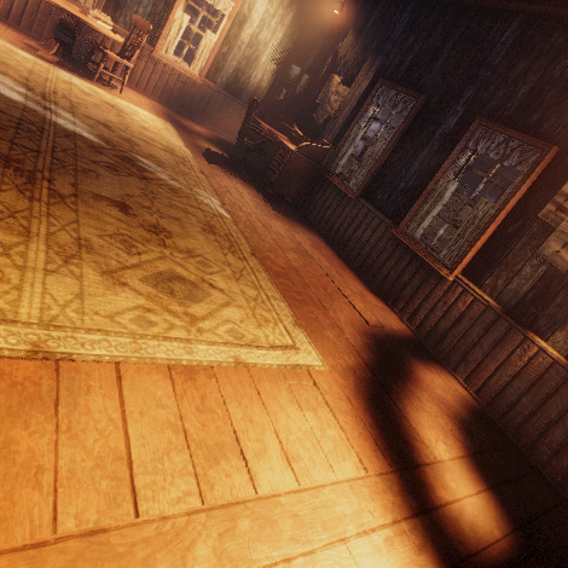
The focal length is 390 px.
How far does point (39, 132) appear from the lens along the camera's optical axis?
3327 millimetres

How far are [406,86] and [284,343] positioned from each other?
4567 mm

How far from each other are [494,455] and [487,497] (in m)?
0.64

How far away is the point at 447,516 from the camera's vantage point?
223 centimetres

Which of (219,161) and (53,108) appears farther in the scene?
(219,161)

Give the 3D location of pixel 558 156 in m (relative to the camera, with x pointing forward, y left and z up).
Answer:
(3.59, -2.78, 1.29)

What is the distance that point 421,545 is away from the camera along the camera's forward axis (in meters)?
1.96

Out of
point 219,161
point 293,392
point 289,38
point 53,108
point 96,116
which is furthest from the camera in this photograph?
point 289,38

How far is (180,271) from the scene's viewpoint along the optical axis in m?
2.76

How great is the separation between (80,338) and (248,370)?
0.90m

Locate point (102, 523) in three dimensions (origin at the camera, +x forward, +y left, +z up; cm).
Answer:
(135, 56, -74)

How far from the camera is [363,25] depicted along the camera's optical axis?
6.32 metres

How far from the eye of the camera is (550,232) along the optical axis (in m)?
3.56

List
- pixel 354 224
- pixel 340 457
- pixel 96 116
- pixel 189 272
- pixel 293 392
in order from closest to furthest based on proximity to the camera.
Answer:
pixel 340 457 → pixel 293 392 → pixel 189 272 → pixel 96 116 → pixel 354 224

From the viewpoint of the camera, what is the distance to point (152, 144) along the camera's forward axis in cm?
484

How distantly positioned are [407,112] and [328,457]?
474 centimetres

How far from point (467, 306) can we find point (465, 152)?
1846 mm

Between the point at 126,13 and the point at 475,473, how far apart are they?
836 cm

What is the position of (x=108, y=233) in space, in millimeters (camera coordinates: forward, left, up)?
(2641, 1154, 348)

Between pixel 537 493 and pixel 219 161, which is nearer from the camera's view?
pixel 537 493

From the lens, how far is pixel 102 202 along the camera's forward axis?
294 cm

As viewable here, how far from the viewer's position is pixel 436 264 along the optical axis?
435 centimetres

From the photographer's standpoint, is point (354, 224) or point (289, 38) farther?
point (289, 38)
